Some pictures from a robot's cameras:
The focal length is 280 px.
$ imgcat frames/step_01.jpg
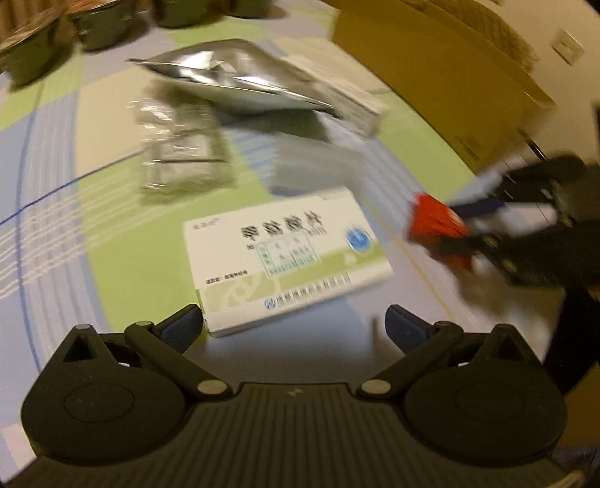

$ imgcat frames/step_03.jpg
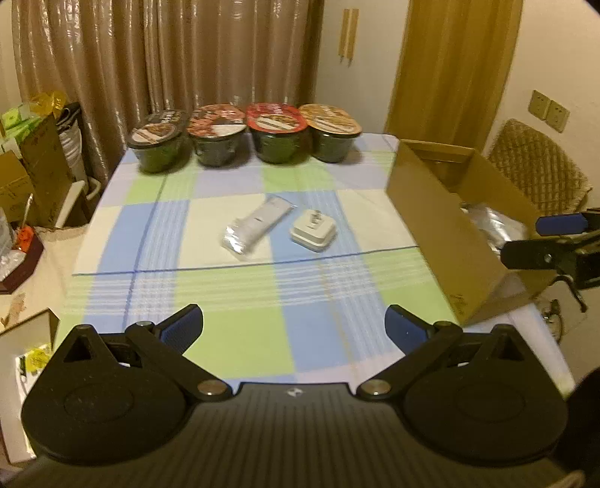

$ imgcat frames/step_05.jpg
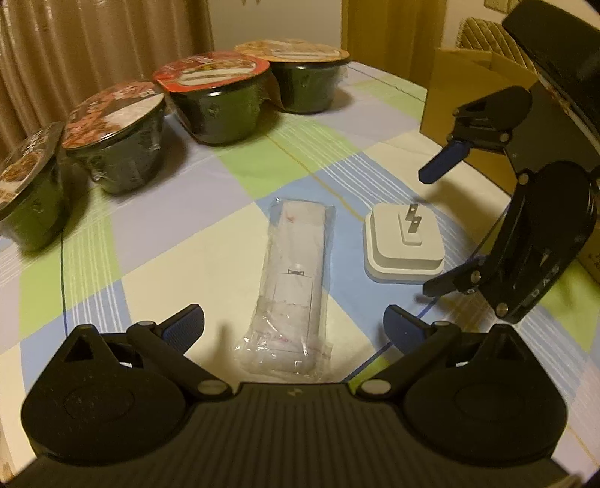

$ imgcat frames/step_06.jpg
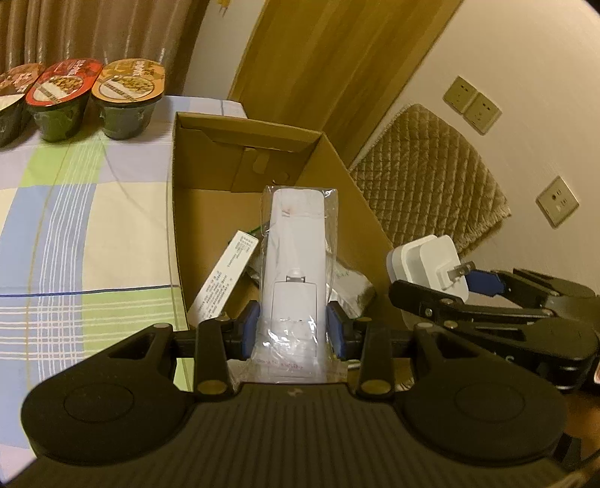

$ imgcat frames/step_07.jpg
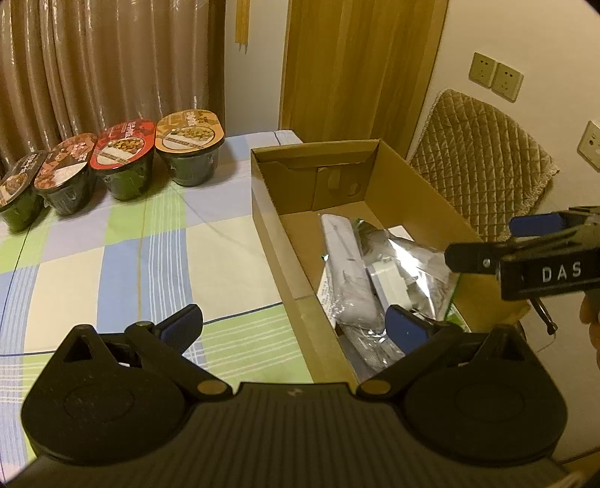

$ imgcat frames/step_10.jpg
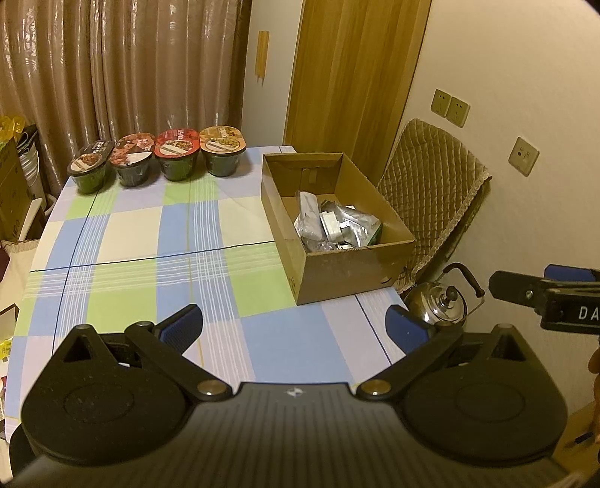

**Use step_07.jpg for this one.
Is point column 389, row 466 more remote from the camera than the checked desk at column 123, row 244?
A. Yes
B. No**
B.

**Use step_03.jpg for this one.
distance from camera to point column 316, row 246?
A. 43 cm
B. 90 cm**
A.

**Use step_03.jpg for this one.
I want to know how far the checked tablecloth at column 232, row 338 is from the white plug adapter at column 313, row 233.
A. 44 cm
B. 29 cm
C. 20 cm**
C.

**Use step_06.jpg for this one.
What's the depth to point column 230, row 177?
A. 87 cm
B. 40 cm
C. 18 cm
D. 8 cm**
B.

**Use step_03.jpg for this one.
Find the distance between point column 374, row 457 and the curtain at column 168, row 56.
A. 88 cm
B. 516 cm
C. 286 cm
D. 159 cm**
D.

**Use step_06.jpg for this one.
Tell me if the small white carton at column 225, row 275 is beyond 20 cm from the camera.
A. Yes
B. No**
A.

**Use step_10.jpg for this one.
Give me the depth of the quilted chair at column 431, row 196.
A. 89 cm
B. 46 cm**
A.

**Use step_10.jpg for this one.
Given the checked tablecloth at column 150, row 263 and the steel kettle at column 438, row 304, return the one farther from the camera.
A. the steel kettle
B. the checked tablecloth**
A.

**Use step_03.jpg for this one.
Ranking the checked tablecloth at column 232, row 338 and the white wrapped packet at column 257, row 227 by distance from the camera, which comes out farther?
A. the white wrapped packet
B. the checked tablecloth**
A.

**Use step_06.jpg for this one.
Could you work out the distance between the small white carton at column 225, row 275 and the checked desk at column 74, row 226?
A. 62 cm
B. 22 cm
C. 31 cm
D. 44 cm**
B.

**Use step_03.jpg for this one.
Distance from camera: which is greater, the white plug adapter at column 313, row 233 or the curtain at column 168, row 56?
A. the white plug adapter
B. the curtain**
B.

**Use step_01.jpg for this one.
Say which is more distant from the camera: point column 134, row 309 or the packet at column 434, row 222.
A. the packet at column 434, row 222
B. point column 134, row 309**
A.

